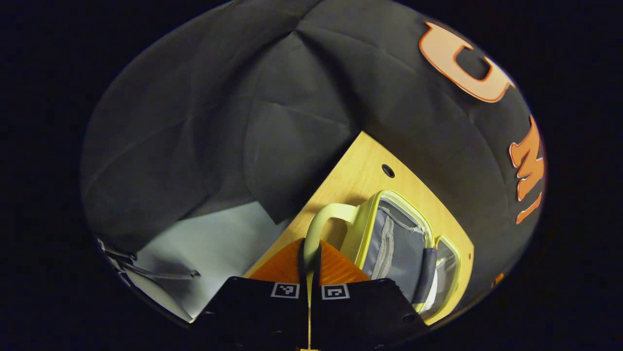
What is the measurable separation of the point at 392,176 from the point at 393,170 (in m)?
0.038

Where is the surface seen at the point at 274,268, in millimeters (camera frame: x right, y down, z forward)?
(-26, 72, 90)

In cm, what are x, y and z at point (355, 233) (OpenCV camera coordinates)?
(5.9, 8.4, 19.1)

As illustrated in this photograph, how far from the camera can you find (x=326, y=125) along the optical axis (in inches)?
21.51

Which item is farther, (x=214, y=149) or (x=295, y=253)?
(x=214, y=149)

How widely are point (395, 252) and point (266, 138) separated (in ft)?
1.870

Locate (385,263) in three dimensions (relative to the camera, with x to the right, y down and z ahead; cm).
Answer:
(12.2, 16.0, 19.9)

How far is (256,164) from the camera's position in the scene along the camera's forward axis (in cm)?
63.8

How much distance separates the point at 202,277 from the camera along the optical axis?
456 mm

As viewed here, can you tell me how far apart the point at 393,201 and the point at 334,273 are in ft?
0.752

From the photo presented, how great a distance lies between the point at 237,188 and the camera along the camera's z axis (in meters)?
0.712

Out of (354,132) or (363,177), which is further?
(354,132)

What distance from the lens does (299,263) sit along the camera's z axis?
0.321 feet

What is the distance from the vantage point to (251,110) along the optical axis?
1.535 ft

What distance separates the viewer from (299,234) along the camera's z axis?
8.30 inches

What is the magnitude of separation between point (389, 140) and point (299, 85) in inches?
15.04

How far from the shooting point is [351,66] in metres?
0.356

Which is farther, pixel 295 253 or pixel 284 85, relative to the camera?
pixel 284 85

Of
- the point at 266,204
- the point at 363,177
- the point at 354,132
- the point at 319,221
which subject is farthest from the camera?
the point at 266,204

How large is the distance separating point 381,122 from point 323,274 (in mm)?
531

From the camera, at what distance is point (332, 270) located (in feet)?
0.297

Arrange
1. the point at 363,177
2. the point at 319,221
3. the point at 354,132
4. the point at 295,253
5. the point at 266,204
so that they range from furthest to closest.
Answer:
the point at 266,204 > the point at 354,132 > the point at 363,177 > the point at 319,221 > the point at 295,253

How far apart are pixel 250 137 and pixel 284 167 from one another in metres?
0.198
